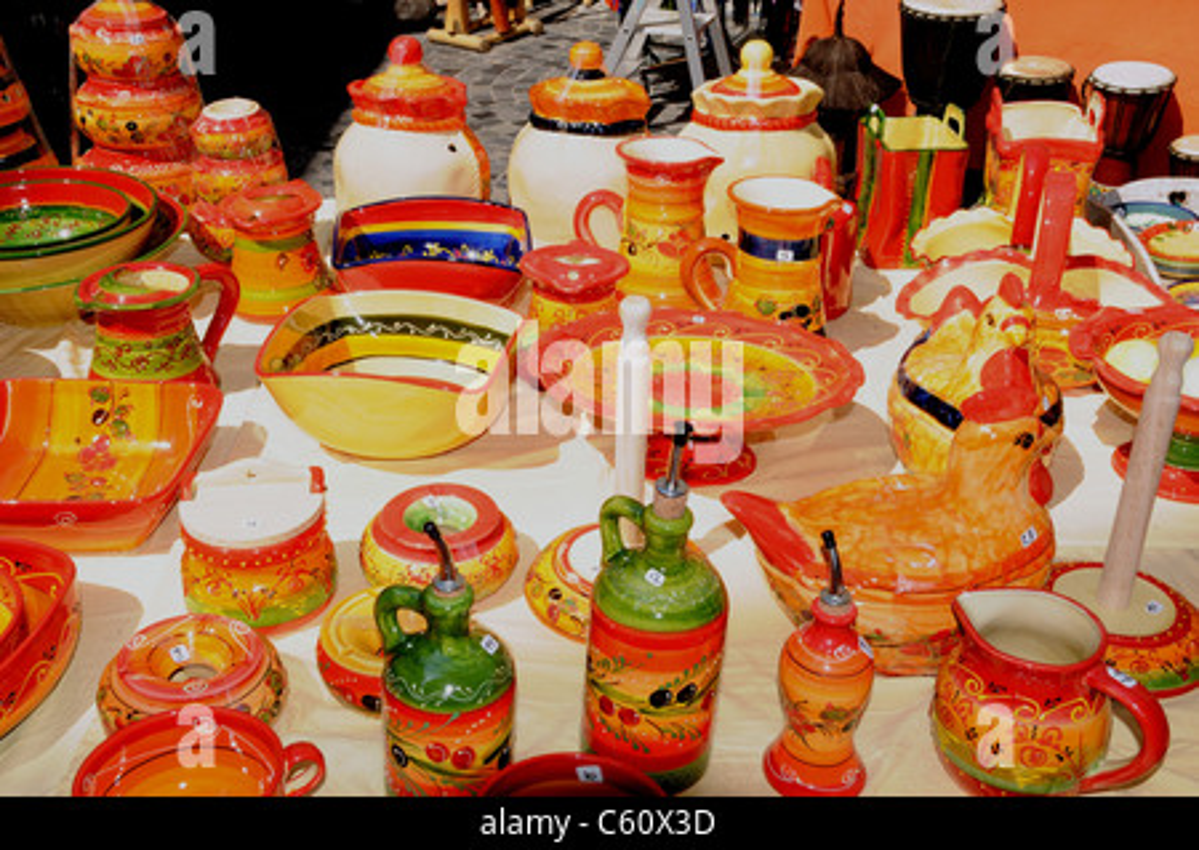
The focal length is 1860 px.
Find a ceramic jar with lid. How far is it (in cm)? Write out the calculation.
Position in the image: (574, 145)
Endpoints: (536, 243), (603, 54)
Size in the image = √((603 − 536)² + (243 − 54)²) = 201 px
True size ≈ 22.6 cm
Distance = focal length × true size / size in the image = 1860 × 22.6 / 201 = 209.1 cm
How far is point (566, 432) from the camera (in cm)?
181.8
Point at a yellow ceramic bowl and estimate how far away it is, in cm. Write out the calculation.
Position in the image: (393, 371)
Endpoints: (257, 371), (512, 369)
Size in the image = √((512 − 257)² + (371 − 369)²) = 255 px
True size ≈ 24.5 cm
Distance = focal length × true size / size in the image = 1860 × 24.5 / 255 = 178.7 cm
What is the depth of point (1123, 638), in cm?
146.7
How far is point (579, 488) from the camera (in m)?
1.73
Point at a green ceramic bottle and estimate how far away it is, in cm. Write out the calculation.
Position in the image: (654, 640)
Endpoints: (654, 779), (680, 435)
Size in the image = √((680 − 654)² + (779 − 435)²) = 345 px
True size ≈ 24.2 cm
Distance = focal length × true size / size in the image = 1860 × 24.2 / 345 = 130.5 cm
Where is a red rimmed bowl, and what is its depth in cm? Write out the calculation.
Position in the image: (198, 758)
Endpoints: (83, 760), (323, 758)
Size in the image = √((323 − 83)² + (760 − 758)²) = 240 px
True size ≈ 16.9 cm
Distance = focal length × true size / size in the image = 1860 × 16.9 / 240 = 131.0 cm
